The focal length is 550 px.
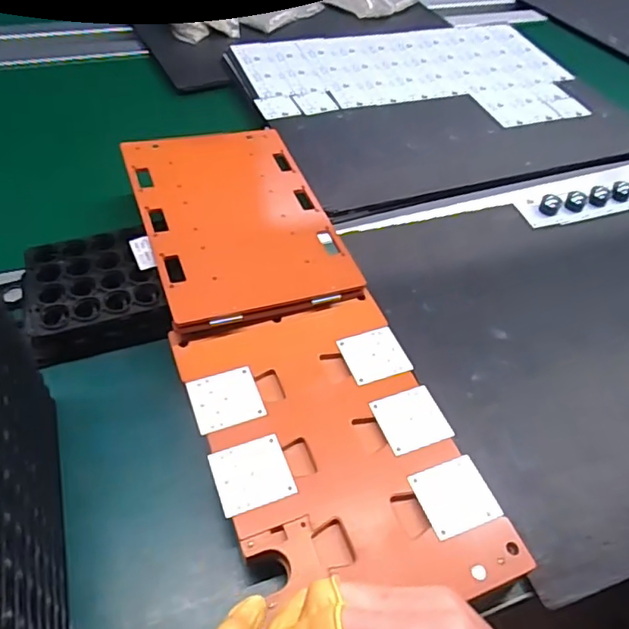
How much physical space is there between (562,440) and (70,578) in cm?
36.4

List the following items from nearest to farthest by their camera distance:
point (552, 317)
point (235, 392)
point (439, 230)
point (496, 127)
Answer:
point (235, 392) < point (552, 317) < point (439, 230) < point (496, 127)

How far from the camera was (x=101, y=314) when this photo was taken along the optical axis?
434 mm

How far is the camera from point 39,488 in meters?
0.329

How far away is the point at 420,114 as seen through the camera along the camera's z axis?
0.706 metres

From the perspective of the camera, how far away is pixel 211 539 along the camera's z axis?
0.368m

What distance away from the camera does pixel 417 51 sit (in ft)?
2.619

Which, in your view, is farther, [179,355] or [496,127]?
[496,127]

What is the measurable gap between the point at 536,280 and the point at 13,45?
792mm

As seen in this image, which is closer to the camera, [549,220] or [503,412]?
[503,412]

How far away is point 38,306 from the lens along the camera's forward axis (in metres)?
0.431

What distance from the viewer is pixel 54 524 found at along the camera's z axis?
0.348 metres

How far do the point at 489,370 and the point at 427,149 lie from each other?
0.315 meters

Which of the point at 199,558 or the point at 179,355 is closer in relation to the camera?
the point at 199,558

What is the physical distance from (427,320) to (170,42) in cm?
58.7

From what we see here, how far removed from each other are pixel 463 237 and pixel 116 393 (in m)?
0.375

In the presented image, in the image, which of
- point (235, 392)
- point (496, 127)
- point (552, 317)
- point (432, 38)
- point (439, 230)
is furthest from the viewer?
point (432, 38)

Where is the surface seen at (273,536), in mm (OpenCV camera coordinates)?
(-25, 136, 337)

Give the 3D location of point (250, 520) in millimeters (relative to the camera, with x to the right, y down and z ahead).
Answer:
(-40, 127, 340)

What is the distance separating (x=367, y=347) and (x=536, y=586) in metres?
0.197

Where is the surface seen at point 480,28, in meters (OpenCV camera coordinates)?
(0.259, -0.447, 0.858)

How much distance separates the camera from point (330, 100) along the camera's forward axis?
0.698 m

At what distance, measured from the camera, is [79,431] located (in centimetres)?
41.4
